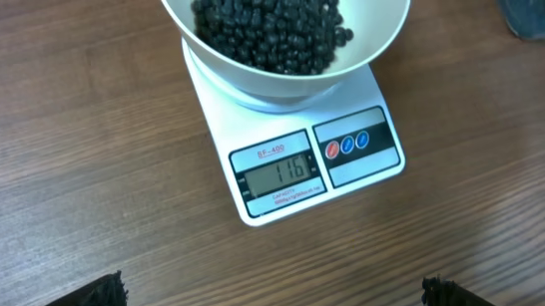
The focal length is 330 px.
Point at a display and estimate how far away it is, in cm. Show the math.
Pixel: (285, 172)
Endpoints: (248, 186), (307, 165)
Apparent size = √((307 - 248)² + (186 - 165)²) = 63 px
Real size ≈ 5.1 cm
Depth = focal length · real size / apparent size = 330 · 5.1 / 63 = 26.7 cm
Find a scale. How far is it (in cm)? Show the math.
Pixel: (305, 150)
Endpoints: (213, 136), (373, 78)
Apparent size = √((373 - 213)² + (136 - 78)²) = 170 px
Real size ≈ 14.9 cm
Depth = focal length · real size / apparent size = 330 · 14.9 / 170 = 28.9 cm
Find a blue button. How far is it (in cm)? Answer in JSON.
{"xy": [363, 136], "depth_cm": 27.8}
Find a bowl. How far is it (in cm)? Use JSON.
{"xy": [374, 16], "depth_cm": 24.4}
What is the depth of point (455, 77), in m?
0.330
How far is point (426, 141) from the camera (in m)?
0.310
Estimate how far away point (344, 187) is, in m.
0.271
